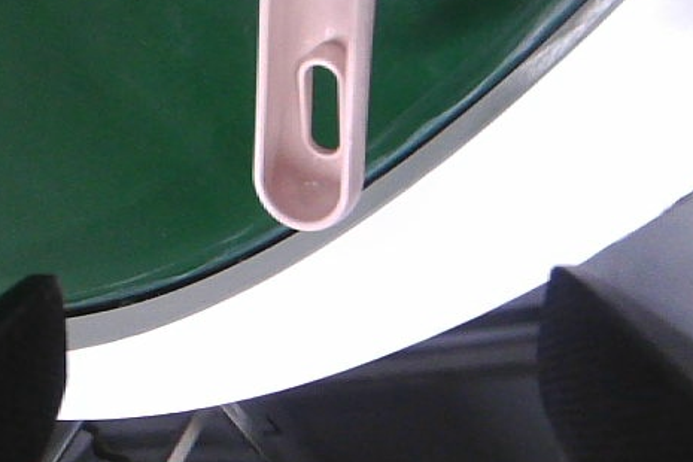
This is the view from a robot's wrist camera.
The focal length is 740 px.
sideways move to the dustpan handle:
6 millimetres right
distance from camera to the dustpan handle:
203 millimetres
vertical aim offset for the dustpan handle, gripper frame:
23 millimetres up
